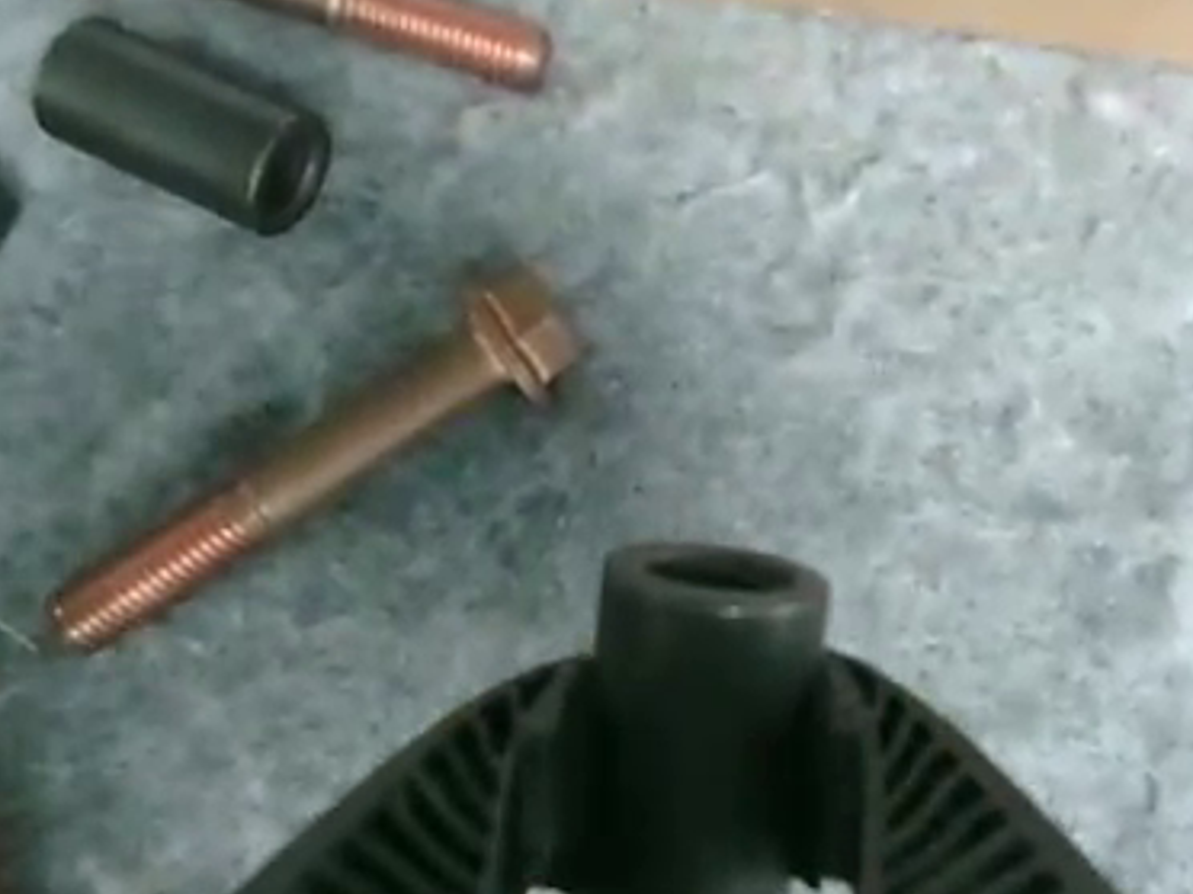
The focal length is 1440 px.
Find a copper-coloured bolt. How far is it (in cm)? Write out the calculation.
Location: (514, 344)
Edges: (91, 649), (556, 307)
Span in the image = √((556 − 91)² + (649 − 307)²) = 577 px
True span ≈ 7.3 cm
Distance = focal length × true span ÷ span in the image = 1440 × 7.3 ÷ 577 = 18.2 cm
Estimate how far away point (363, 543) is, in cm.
19.3
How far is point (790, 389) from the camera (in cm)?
20.1
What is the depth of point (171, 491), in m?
0.193
